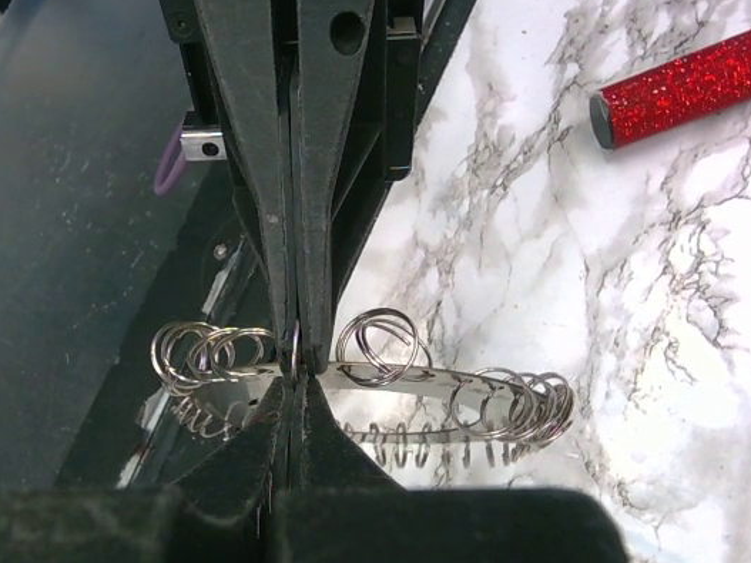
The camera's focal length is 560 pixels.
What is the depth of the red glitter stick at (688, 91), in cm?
34.0
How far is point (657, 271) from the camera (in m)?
0.333
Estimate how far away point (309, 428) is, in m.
0.107
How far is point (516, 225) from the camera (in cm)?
37.1
